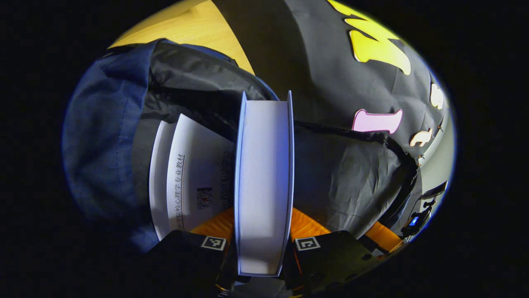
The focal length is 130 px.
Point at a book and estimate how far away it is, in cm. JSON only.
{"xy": [265, 137], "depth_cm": 10.4}
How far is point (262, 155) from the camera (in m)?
0.100
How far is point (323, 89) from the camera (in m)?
0.361
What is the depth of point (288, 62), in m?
0.298
